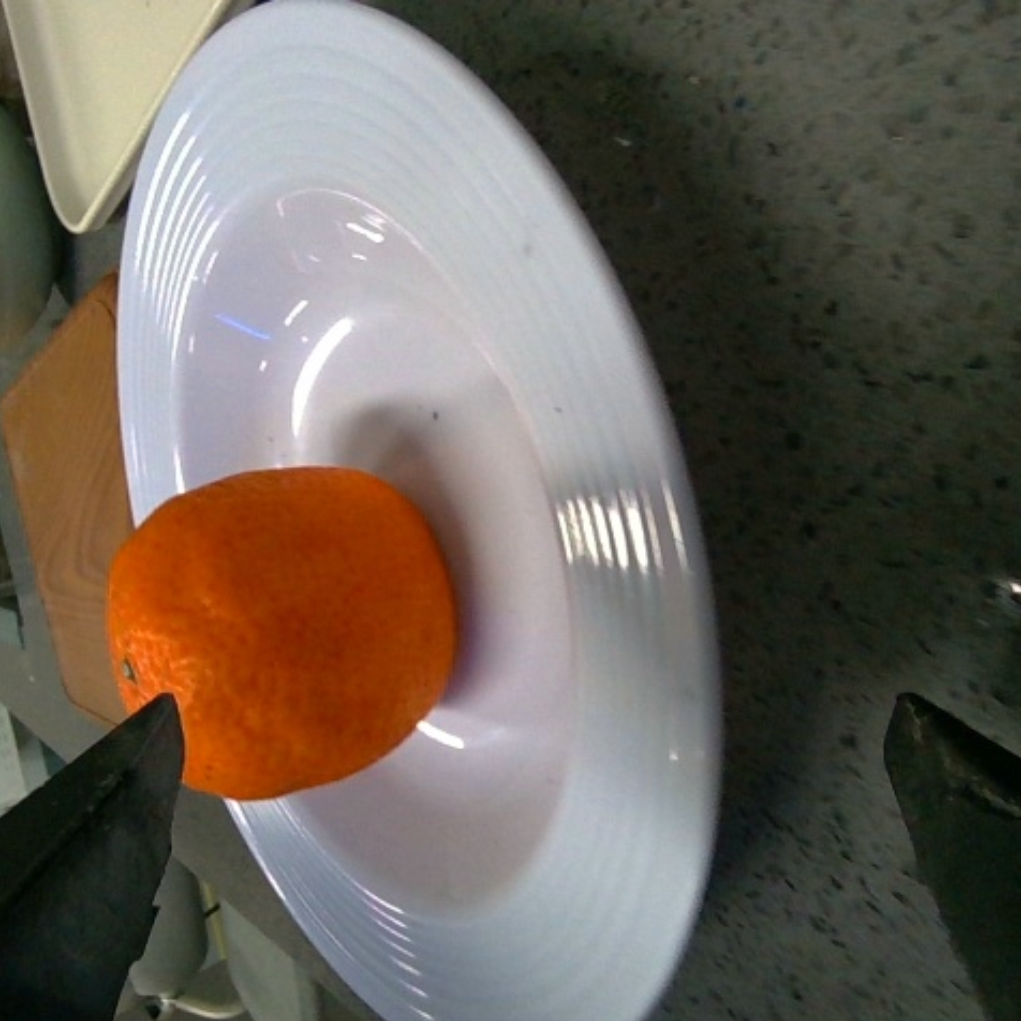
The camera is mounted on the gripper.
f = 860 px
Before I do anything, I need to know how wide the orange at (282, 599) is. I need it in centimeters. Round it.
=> 7 cm.
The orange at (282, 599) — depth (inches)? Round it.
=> 6 in.
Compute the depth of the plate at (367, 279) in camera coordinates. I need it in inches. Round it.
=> 7 in.
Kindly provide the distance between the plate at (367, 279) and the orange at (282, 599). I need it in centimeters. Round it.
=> 7 cm.
